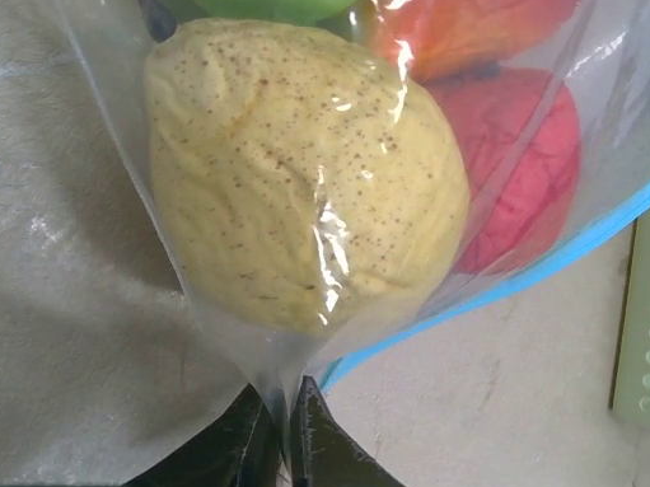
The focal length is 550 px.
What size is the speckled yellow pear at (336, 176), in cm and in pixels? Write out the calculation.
True span ≈ 6.5 cm
Endpoints: (152, 176), (464, 176)
Span in pixels = 464 - 152 = 312 px
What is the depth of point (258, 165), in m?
0.100
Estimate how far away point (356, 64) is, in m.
0.103
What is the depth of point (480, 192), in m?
0.158
